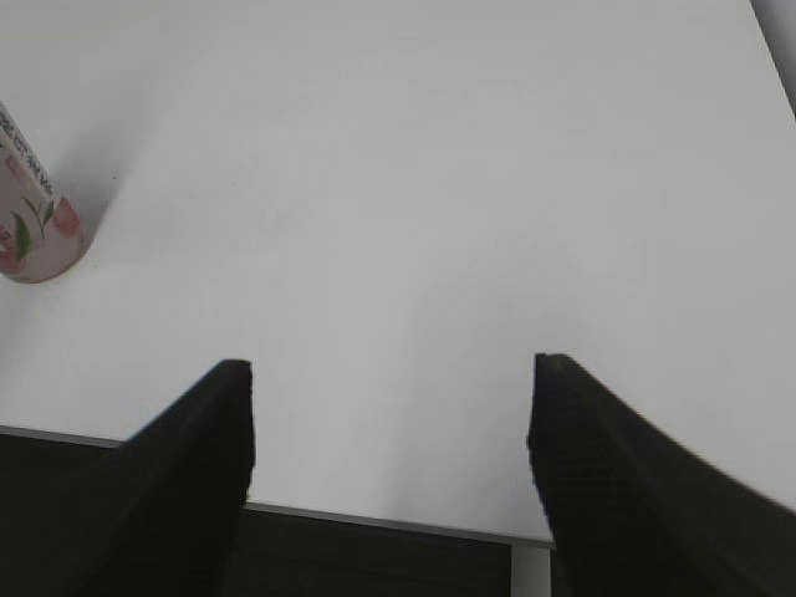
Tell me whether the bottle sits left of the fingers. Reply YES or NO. YES
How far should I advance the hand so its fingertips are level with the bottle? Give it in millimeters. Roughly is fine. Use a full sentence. Moving straight along its axis, the tool tip reaches the level of the bottle after 281 mm.
